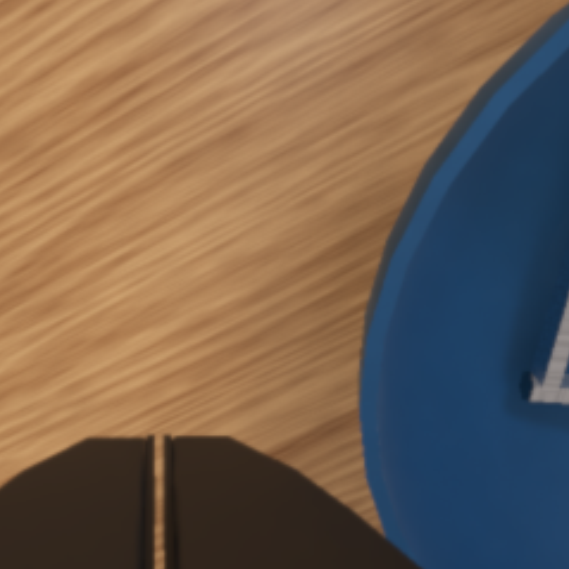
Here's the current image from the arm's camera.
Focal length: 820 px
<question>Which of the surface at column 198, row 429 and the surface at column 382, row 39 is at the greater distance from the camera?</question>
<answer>The surface at column 198, row 429</answer>
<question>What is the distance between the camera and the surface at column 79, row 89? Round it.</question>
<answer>0.17 m</answer>
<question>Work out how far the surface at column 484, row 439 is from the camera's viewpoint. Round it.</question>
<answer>0.20 m</answer>
